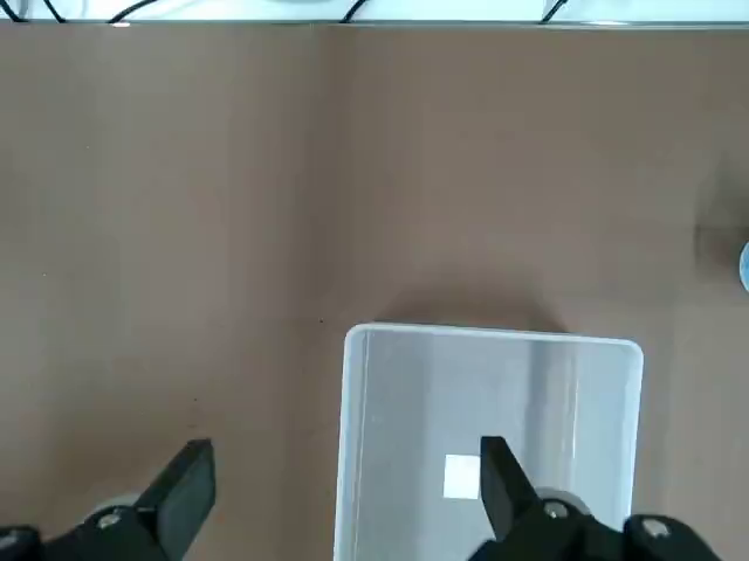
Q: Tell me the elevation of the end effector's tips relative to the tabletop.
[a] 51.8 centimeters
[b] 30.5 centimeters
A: b
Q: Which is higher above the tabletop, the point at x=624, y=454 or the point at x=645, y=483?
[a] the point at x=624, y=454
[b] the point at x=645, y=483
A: a
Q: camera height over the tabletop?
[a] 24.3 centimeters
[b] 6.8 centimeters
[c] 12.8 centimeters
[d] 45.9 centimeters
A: d
